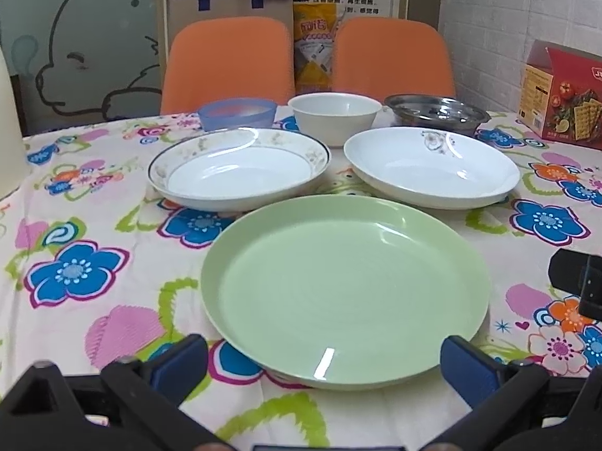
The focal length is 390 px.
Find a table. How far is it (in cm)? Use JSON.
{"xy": [71, 274], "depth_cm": 25.1}
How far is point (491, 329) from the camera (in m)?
0.23
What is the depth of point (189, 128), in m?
0.53
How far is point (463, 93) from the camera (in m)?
1.27
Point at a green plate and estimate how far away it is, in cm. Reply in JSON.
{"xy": [345, 284], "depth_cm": 25.8}
